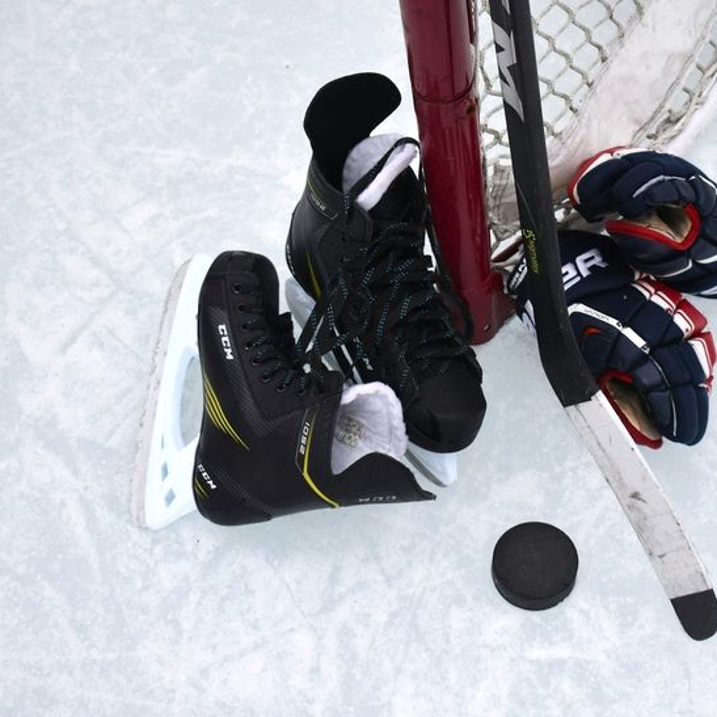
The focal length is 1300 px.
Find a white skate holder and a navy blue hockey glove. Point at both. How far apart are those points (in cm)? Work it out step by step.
White skate holder: pixel (164, 406), depth ≈ 111.7 cm
Navy blue hockey glove: pixel (635, 341), depth ≈ 108.7 cm
Offset in the image plane ≈ 40.6 cm
Depth offset = 111.7 - 108.7 = 3.0 cm
Distance = √(offset in the image plane² + depth offset²) = √(40.6² + 3.0²) = 40.7 cm
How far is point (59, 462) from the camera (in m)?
1.12
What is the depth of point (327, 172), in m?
1.08
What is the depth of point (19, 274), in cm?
122.7
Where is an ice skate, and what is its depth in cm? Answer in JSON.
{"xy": [380, 268], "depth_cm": 106.8}
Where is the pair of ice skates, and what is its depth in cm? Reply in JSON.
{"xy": [338, 342], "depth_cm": 105.4}
